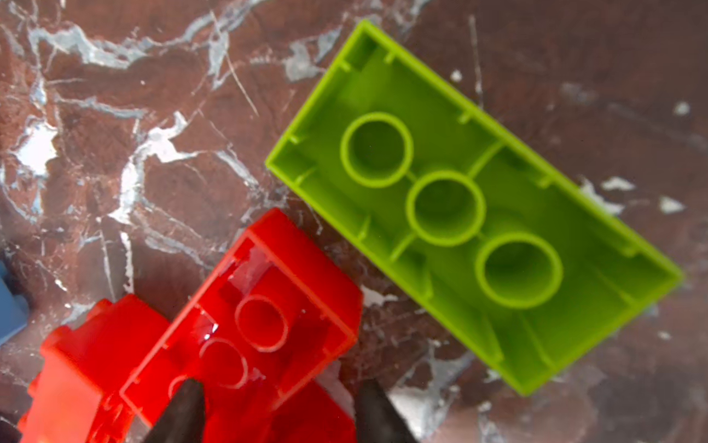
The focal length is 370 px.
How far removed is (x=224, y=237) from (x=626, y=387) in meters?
0.102

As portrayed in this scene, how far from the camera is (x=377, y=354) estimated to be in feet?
0.357

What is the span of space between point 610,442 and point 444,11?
0.331 feet

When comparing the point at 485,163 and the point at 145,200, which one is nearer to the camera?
the point at 485,163

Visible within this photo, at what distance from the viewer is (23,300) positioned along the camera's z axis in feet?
0.408

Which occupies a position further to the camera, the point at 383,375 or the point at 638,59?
the point at 383,375

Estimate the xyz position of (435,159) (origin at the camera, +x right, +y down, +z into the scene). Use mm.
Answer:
(15, -11, 76)

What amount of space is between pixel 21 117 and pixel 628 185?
0.560 ft

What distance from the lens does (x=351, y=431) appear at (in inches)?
4.52

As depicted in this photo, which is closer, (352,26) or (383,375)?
(352,26)

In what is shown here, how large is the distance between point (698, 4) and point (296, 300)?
0.306ft

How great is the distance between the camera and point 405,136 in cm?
7.1

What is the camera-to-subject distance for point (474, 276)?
0.273 ft

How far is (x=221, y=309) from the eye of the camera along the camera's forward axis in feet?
0.290

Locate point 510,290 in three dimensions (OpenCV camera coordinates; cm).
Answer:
(2.8, 1.2, 7.9)

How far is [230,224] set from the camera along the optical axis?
10.4cm

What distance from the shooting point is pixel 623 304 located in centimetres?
7.5

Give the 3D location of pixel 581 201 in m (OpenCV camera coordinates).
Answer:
(0.036, -0.004, 0.070)

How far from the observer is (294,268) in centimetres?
8.2

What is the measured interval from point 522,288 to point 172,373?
86 mm
